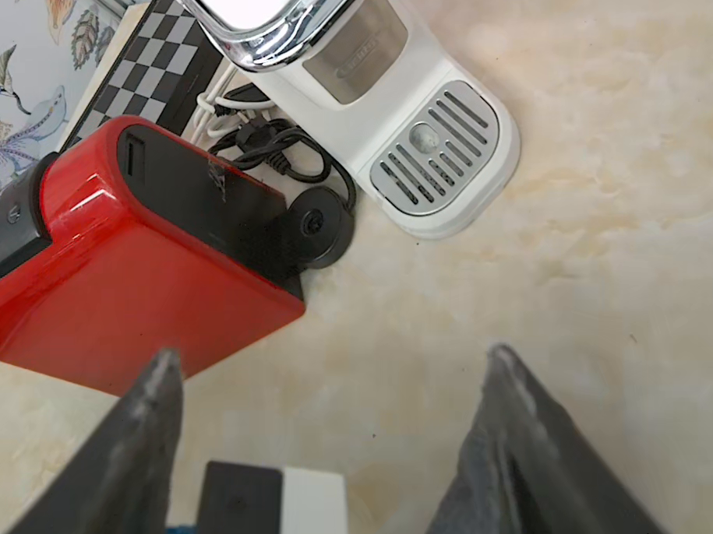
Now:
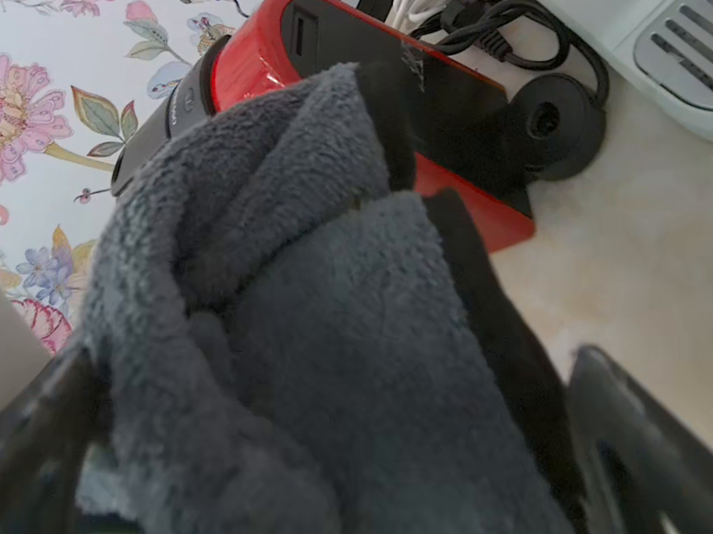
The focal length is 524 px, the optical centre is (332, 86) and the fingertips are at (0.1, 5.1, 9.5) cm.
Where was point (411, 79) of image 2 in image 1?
[215, 191]
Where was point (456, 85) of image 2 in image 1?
[248, 194]
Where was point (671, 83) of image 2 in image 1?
[390, 196]
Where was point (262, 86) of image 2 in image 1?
[101, 204]
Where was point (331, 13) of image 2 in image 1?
[156, 139]
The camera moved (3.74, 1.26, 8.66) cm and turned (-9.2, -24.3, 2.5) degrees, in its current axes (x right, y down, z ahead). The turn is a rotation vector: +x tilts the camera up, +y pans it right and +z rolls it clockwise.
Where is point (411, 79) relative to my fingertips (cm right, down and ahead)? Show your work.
Same point in image 1: (215, 191)
Lens distortion: small
Without the rotation = (215, 191) rotated by (9.2, 24.3, -2.5) degrees = (444, 104)
Disparity in x = 444 - 411 = 33 px
Pixels from centre = 444 - 332 = 112 px
Depth = (focal length * move right - pixels from centre * move ahead) / disparity = (524 * 3.74 - 112 * 8.66) / 33 = (1959.76 - 969.92) / 33 = 989.84 / 33 = 30.0 cm
Right of the camera = (x - centre x) * depth / focal length = (411 - 332) * 30.0 / 524 = 4.5 cm
Down from the camera = (y - centre y) * depth / focal length = (79 - 86) * 30.0 / 524 = -0.4 cm
From the fingertips = (right, down, depth) - fingertips = (4.5, -0.4, 30.0) - (0.1, 5.1, 9.5) = (4.4, -5.5, 20.5) cm
Between the fingers? no
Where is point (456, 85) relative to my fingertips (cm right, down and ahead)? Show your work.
Same point in image 1: (248, 194)
Lens distortion: small, but non-square pixels can throw off triangulation
Depth by eye ≈ 33.5 cm
Right of the camera = (x - centre x) * depth / focal length = (456 - 332) * 33.5 / 524 = 7.9 cm
Down from the camera = (y - centre y) * depth / focal length = (85 - 86) * 33.5 / 524 = -0.1 cm
From the fingertips = (right, down, depth) - fingertips = (7.9, -0.1, 33.5) - (0.1, 5.1, 9.5) = (7.8, -5.2, 24.0) cm
Between the fingers? no
